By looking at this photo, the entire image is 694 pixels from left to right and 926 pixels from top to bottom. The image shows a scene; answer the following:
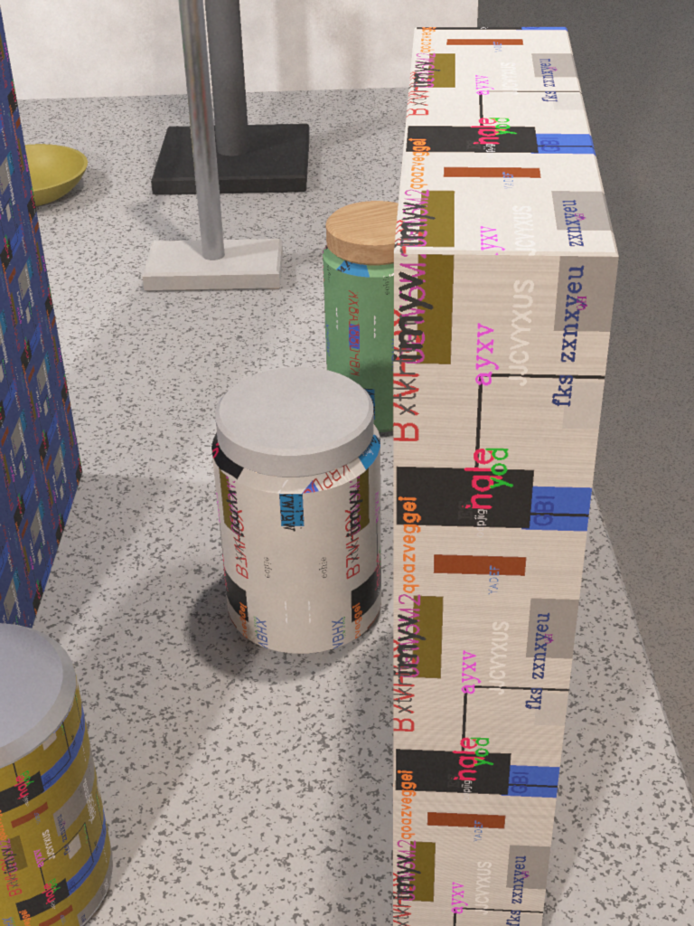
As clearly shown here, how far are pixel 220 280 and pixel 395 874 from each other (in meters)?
0.538

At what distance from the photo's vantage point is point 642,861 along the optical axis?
0.508 m

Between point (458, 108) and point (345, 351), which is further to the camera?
point (345, 351)

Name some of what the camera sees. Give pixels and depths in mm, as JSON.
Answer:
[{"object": "box", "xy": [491, 460], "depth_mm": 347}]

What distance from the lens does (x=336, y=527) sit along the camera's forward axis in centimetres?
56.1

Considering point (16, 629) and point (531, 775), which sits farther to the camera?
point (16, 629)

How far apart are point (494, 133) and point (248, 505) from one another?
23.2cm

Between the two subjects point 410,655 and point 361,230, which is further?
point 361,230

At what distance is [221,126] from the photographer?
3.486 ft

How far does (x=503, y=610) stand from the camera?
0.379 meters

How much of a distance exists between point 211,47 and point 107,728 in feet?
2.118

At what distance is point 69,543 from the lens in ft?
2.229

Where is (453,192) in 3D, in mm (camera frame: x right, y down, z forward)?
(29, -73, 340)

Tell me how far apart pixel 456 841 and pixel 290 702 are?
15.5 centimetres

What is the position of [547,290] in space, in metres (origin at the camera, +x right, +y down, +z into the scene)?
(0.050, -0.043, 0.316)

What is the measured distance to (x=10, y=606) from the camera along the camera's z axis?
1.933ft

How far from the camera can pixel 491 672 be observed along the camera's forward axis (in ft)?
1.293

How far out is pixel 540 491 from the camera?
352mm
